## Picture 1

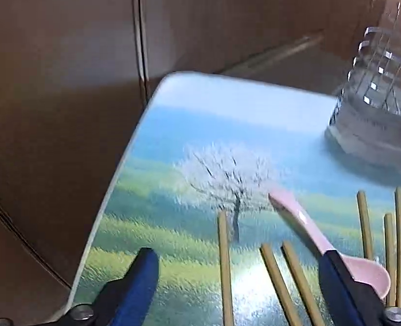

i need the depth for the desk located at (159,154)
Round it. Somewhere near 33 cm.
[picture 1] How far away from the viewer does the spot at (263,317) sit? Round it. Maybe 22 cm.
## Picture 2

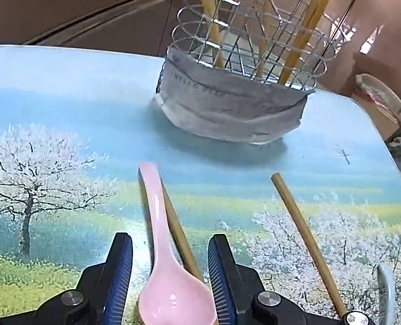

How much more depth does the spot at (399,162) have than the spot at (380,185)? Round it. 62 cm more distance.
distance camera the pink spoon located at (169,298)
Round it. Around 18 cm.
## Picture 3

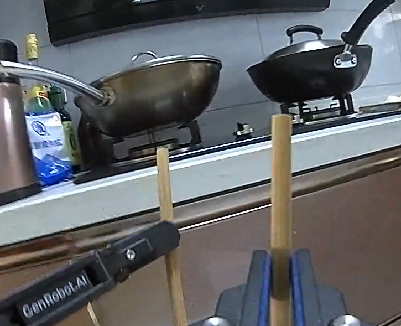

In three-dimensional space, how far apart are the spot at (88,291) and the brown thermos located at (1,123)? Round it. Close to 44 cm.
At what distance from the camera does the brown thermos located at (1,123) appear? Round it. About 46 cm from the camera.
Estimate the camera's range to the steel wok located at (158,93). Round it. Approximately 60 cm.
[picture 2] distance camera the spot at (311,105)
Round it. The camera is 41 cm from the spot at (311,105).
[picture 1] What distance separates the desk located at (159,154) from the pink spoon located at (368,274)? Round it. Just about 24 cm.
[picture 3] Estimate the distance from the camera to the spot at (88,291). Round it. Close to 12 cm.
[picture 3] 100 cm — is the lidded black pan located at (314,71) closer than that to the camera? Yes.
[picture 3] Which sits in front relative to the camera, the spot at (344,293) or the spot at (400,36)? Should be the spot at (344,293).
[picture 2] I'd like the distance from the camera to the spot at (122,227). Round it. I'd estimate 22 cm.
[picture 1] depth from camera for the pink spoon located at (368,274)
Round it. It's 22 cm away.
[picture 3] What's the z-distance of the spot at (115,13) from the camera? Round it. 87 cm from the camera.
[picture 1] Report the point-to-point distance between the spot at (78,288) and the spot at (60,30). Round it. Just about 25 cm.
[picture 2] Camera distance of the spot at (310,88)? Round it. Approximately 27 cm.
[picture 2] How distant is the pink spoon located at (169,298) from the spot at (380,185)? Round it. 32 cm or so.
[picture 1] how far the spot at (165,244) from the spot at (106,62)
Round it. Approximately 23 cm.
